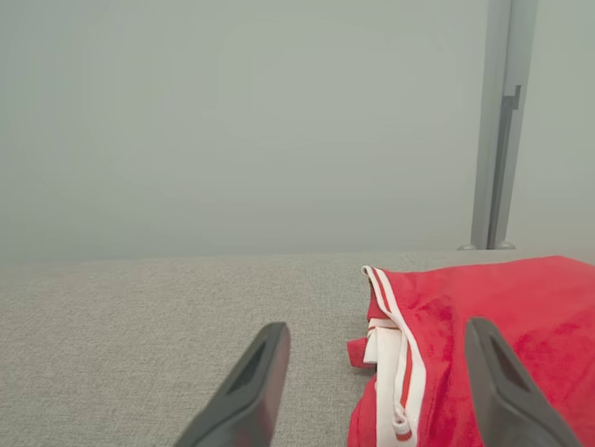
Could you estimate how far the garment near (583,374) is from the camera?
around 0.19 m
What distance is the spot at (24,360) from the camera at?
around 0.35 m
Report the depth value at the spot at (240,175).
around 0.73 m
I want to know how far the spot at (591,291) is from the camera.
around 0.24 m
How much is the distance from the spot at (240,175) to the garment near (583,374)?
around 0.61 m
